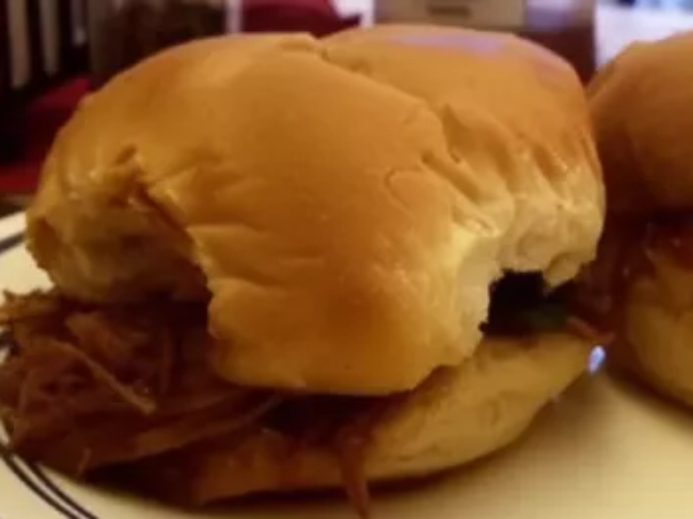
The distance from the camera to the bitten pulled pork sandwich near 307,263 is 0.337 metres.
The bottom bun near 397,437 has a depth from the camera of 0.351 metres.
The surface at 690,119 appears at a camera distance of 0.398 metres.
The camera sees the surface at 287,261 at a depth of 0.337 metres.
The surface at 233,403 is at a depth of 0.351 metres.
